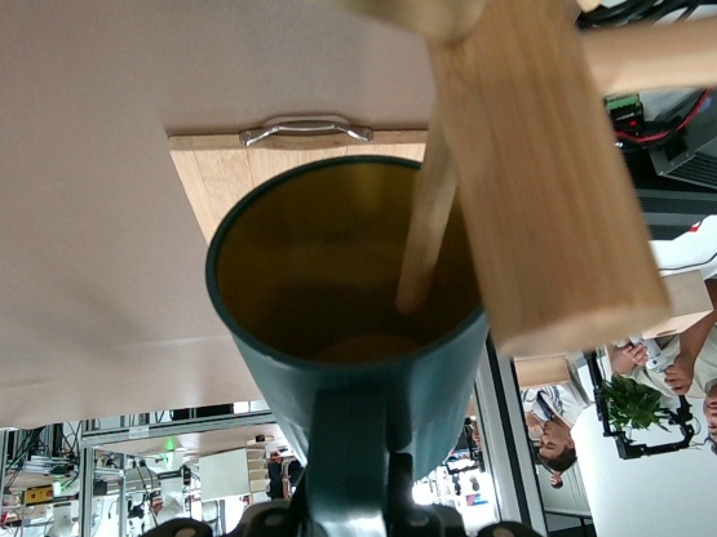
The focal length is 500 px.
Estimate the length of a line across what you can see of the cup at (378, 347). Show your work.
Real size ~ 10.9 cm
Opposite edges: (295, 168), (434, 468)
Size in the image = sqrt((434 - 295)**2 + (468 - 168)**2) = 331 px
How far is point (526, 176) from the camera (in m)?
0.070
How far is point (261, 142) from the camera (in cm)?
44.3
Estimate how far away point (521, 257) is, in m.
0.068
